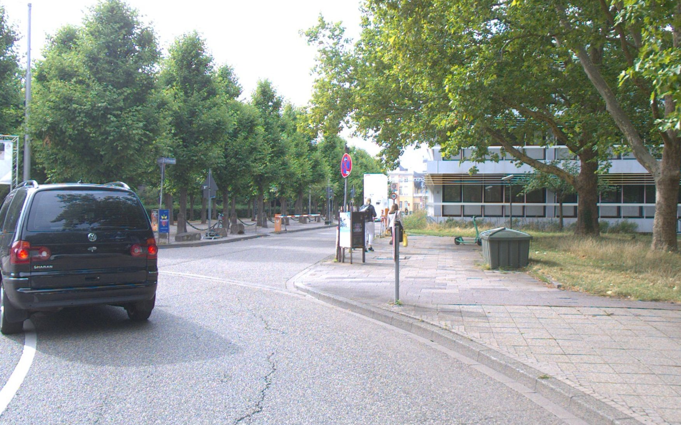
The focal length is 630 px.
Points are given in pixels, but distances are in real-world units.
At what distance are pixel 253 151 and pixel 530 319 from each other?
32760 millimetres

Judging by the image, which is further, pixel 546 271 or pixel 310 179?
pixel 310 179

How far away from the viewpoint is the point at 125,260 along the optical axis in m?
7.18

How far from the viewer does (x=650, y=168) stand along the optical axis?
1758 cm

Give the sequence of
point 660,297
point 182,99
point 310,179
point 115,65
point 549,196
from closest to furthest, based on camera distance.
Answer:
point 660,297, point 115,65, point 182,99, point 549,196, point 310,179

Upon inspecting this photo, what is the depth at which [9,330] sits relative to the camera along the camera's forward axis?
698cm

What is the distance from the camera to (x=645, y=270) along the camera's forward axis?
43.2ft

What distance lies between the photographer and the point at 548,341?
251 inches

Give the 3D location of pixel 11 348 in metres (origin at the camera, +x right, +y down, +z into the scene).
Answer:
(-3.52, 1.39, 6.73)

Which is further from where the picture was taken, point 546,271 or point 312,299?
point 546,271

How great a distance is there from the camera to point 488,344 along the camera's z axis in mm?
6381

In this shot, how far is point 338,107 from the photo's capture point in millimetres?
25509

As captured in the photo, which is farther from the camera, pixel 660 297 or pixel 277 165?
pixel 277 165

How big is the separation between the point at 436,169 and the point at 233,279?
105 feet

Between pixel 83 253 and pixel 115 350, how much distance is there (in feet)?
3.72

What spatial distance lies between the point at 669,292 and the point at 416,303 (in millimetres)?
3825

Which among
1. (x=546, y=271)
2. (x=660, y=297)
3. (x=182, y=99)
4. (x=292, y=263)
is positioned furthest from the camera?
(x=182, y=99)

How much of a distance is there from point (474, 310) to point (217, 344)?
132 inches

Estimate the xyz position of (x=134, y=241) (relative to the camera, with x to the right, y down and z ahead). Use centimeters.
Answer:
(-237, 32, 722)

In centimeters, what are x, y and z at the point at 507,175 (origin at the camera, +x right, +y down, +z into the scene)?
(1151, -241, 4327)

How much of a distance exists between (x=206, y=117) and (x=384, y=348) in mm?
26388

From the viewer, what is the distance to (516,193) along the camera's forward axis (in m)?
47.4

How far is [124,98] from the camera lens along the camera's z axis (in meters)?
23.7
